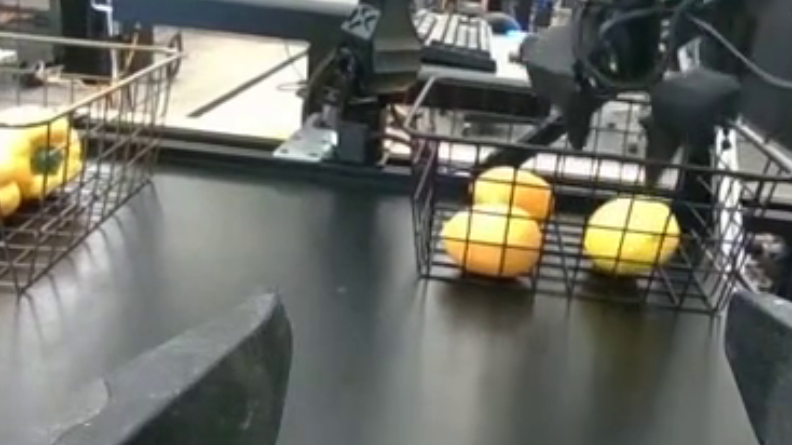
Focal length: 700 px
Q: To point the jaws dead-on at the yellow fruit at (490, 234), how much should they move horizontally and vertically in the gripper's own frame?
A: right: 20 mm, down: 156 mm
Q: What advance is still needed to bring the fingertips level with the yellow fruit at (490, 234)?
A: 406 mm
